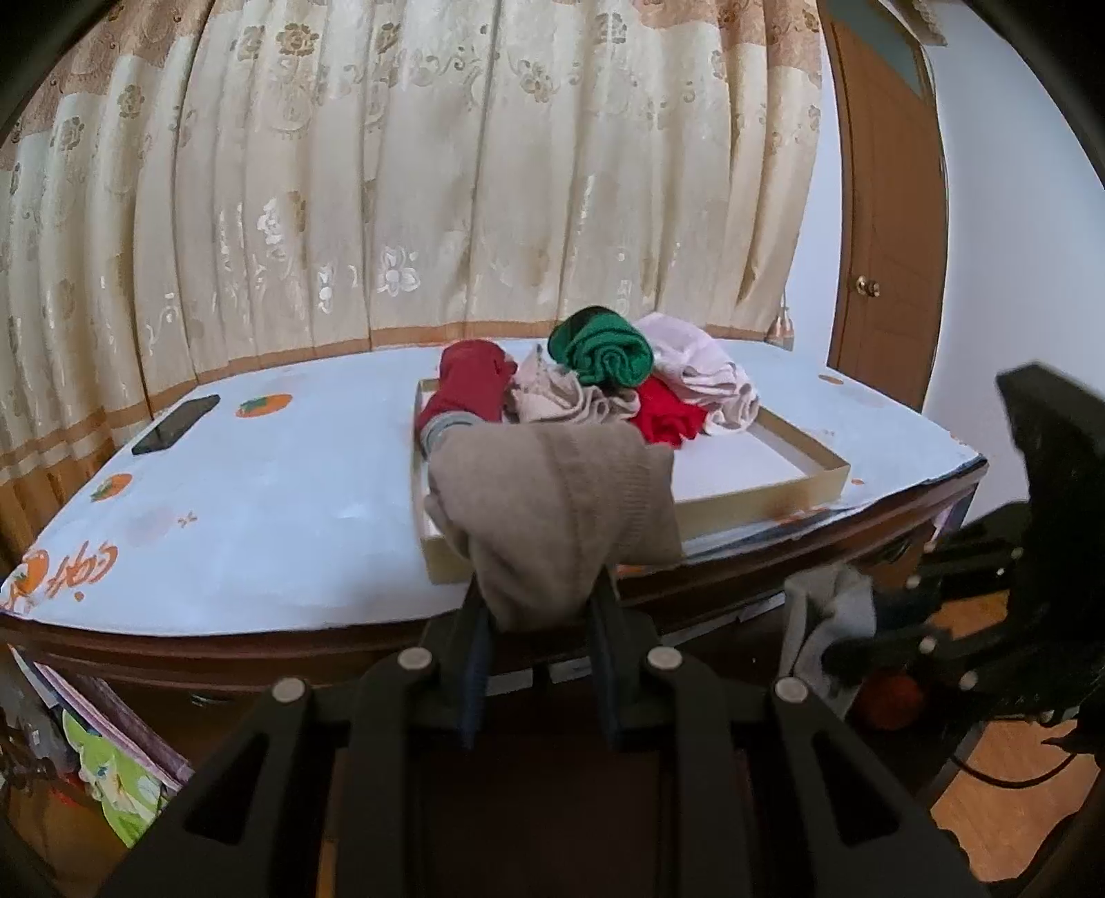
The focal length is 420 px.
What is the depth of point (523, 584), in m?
0.09
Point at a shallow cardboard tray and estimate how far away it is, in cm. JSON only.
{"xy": [765, 472], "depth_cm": 31.0}
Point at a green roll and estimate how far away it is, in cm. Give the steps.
Pixel: (596, 341)
Opposite edges: (579, 378), (628, 322)
Size in pixels = sqrt((628 - 579)^2 + (378 - 322)^2) = 74 px
True size: about 5.7 cm
Distance from the camera = focal length * true size / size in pixels = 420 * 5.7 / 74 = 32.4 cm
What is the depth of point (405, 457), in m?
0.32
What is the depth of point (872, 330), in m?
0.98
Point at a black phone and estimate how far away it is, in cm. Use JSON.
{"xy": [178, 422], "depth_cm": 39.7}
